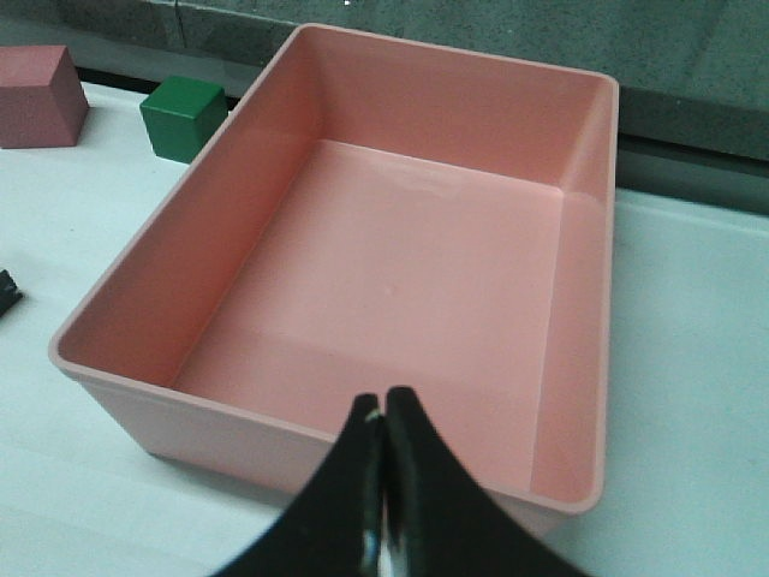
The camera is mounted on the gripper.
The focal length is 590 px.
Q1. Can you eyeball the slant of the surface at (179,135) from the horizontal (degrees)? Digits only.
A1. 88

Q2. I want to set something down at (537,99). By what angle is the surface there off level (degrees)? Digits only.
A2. 88

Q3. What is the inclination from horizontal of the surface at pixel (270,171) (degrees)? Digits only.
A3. 86

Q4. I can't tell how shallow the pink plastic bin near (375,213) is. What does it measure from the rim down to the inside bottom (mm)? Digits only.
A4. 97

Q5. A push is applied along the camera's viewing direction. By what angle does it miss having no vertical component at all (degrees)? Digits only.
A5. 51

